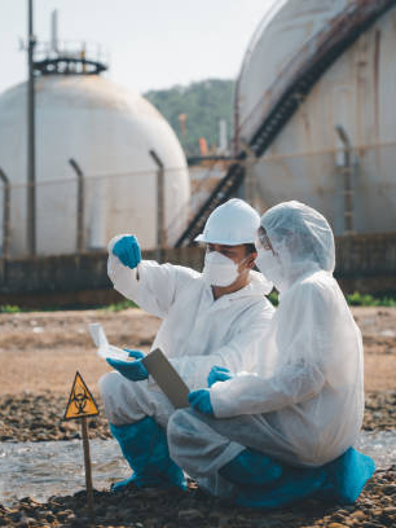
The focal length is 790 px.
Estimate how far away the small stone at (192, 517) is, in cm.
342.1
